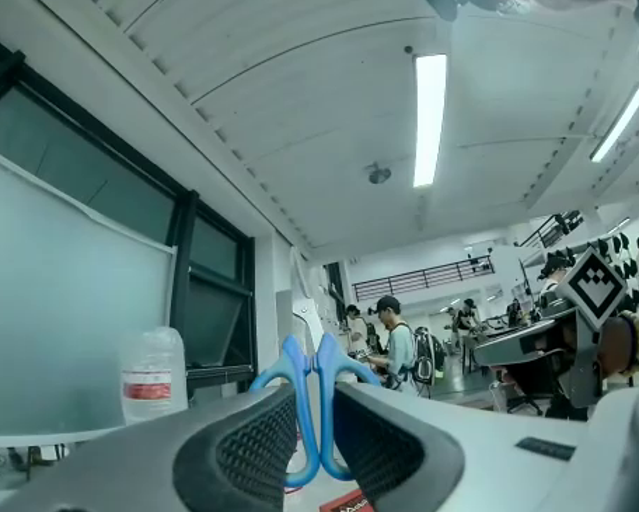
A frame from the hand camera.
### Quick one: depth of the surface at (243, 307)? A rough figure will do. Spell it out.
Seven feet

### which is deeper the surface at (414, 216) or the surface at (367, 115)
The surface at (414, 216)

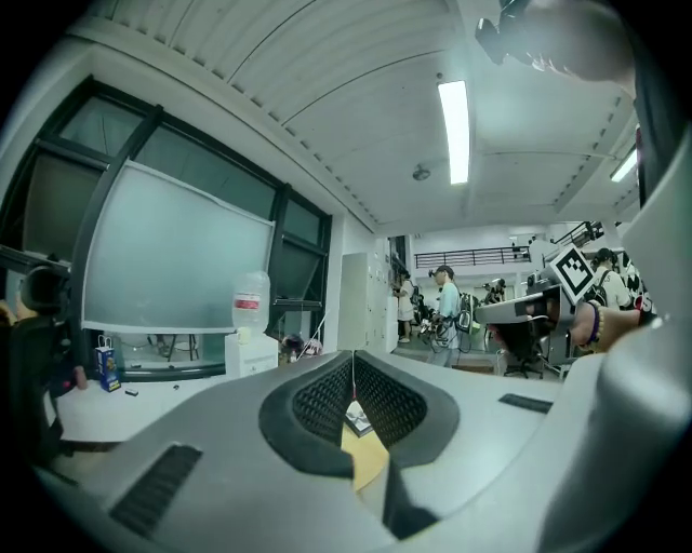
### Quick one: depth of the surface at (368, 287)? A rough figure will do. Spell it out.
Seven feet

### which is deeper the surface at (452, 219) or the surface at (218, 237)
The surface at (452, 219)

